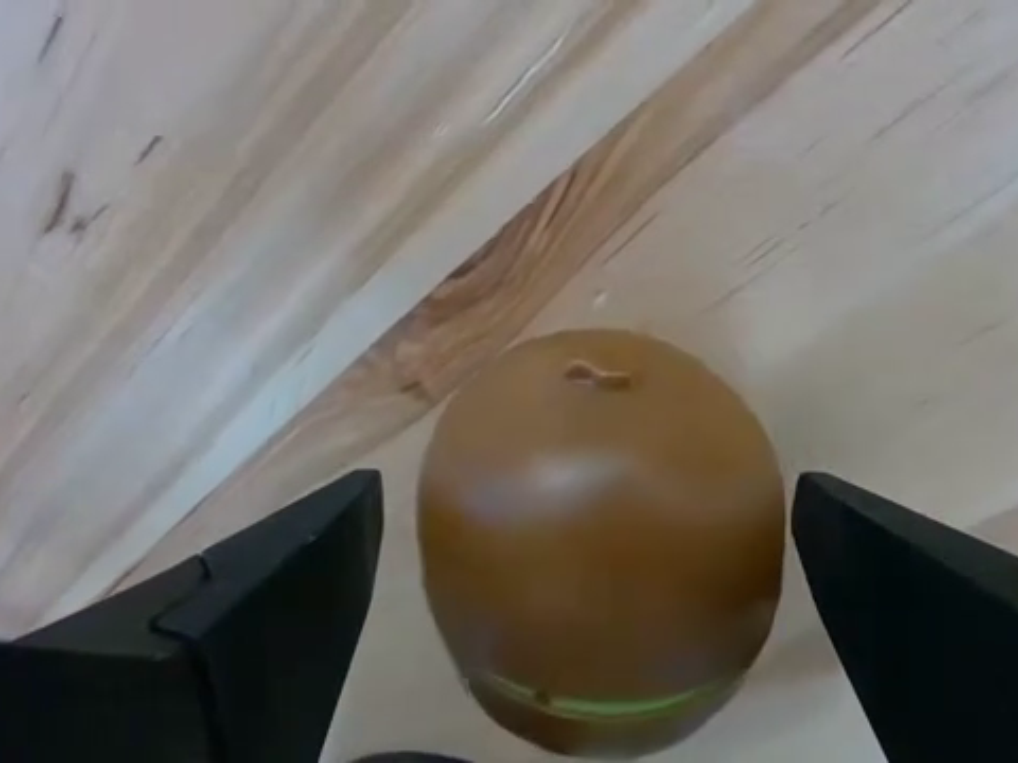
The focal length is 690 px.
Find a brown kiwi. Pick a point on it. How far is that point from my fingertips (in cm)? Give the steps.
Where the fingertips would meet: at (605, 509), depth ≈ 11.0 cm
Brown kiwi: at (605, 501), depth ≈ 8.8 cm
Ahead = object depth - fingertip depth = 8.8 - 11.0 = -2.2 cm
Right of the fingertips ≈ -0.2 cm
Down from the fingertips ≈ -0.5 cm
Total distance = sqrt(ahead^2 + right^2 + down^2) = sqrt((-2.2)^2 + (-0.2)^2 + (-0.5)^2) = 2.3 cm
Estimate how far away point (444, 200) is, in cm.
10.3
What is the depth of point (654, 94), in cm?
9.3
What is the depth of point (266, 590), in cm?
6.8
